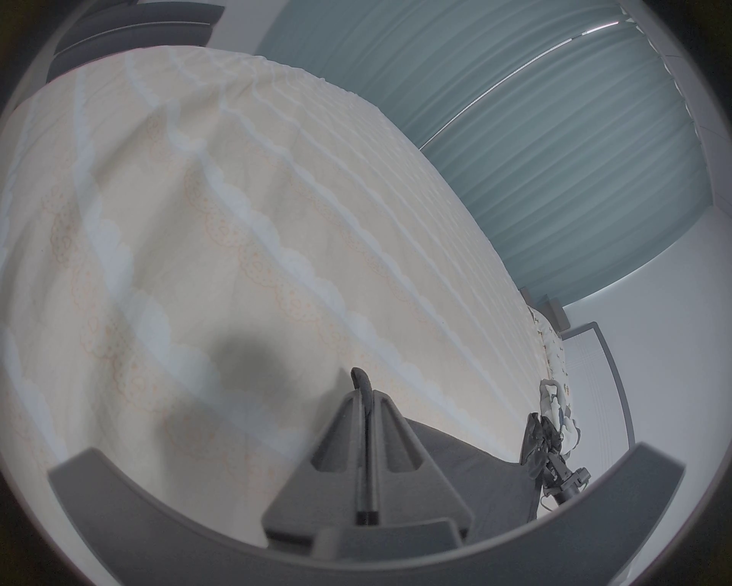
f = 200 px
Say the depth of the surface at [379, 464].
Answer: The camera is 5 centimeters from the surface at [379, 464].
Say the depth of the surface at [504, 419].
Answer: The camera is 23 centimeters from the surface at [504, 419].
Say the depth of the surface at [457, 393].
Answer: The camera is 17 centimeters from the surface at [457, 393].
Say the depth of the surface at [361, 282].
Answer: The camera is 15 centimeters from the surface at [361, 282].
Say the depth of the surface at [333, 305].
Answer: The camera is 12 centimeters from the surface at [333, 305].
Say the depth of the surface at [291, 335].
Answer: The camera is 10 centimeters from the surface at [291, 335].
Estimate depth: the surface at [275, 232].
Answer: About 12 centimeters from the camera.
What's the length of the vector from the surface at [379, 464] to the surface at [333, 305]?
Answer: ~9 centimeters
